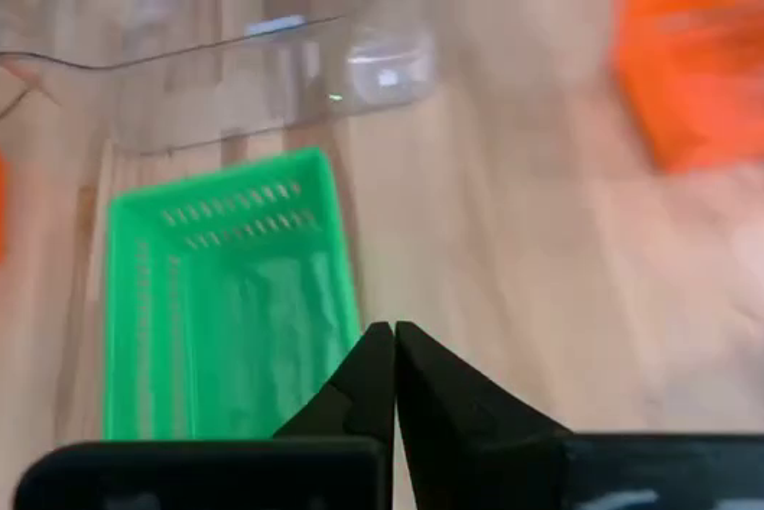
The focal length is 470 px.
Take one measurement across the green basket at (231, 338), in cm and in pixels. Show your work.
Actual size ≈ 10.9 cm
Edges: (109, 294), (353, 294)
Size in pixels = 353 - 109 = 244 px
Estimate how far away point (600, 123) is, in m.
0.273
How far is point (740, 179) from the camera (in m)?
0.250
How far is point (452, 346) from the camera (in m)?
0.244
